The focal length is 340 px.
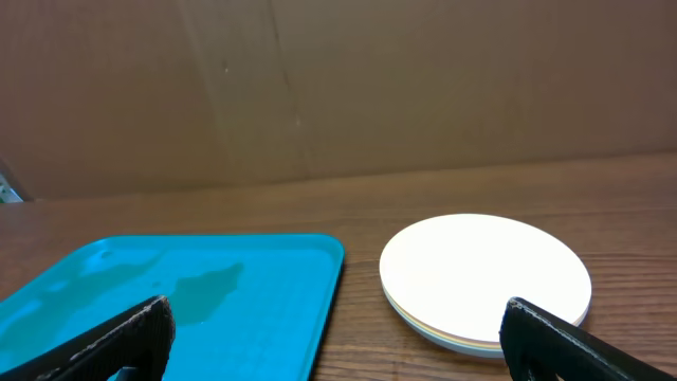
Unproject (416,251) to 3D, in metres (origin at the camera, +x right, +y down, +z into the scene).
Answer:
(0.089, 0.068, 0.377)

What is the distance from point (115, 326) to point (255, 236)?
1.324ft

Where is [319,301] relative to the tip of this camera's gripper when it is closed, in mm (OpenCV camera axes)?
(-16, 81, 260)

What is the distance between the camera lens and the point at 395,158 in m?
0.615

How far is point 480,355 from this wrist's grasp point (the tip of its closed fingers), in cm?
22.5

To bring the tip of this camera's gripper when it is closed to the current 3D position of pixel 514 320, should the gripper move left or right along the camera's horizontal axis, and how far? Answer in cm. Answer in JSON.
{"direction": "right", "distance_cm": 4.6}

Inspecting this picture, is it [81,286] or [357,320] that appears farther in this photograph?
[81,286]

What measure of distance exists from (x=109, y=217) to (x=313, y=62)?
479 millimetres

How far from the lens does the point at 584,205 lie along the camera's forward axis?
43.6cm

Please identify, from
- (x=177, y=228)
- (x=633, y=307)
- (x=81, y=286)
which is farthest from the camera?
(x=177, y=228)

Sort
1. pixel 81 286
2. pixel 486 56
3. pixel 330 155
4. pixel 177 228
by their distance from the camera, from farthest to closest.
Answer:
pixel 330 155 > pixel 177 228 > pixel 486 56 > pixel 81 286

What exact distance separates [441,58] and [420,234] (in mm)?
289

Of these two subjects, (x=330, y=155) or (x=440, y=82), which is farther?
(x=330, y=155)

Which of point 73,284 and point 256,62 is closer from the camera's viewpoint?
point 73,284

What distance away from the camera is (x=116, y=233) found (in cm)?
57.9

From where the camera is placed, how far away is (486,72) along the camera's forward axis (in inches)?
20.49

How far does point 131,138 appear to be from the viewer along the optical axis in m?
0.691

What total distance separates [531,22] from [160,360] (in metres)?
0.578

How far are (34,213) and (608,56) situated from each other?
109.7cm

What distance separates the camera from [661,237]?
1.187 feet

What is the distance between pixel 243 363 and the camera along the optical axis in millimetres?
301

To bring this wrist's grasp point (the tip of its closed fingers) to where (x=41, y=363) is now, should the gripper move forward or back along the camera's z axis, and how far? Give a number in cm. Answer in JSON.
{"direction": "back", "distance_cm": 3.6}

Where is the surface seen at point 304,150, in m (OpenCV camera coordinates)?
(-0.058, -0.071, 0.635)

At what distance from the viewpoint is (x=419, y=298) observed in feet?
1.061

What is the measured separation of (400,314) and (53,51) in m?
0.755

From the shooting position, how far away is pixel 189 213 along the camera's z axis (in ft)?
1.993

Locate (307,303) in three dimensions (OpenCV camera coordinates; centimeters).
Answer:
(-2.9, 11.8, 35.6)
